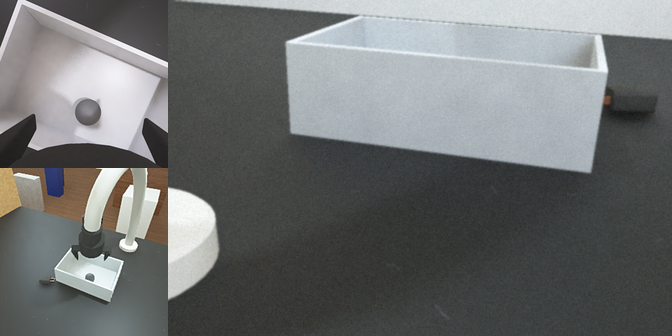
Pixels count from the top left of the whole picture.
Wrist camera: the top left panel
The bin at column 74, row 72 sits 23.6 cm from the camera.
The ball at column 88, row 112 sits 20.1 cm from the camera.
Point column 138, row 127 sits 24.2 cm from the camera.
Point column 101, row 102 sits 23.9 cm from the camera.
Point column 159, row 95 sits 23.2 cm from the camera.
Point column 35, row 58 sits 23.5 cm from the camera.
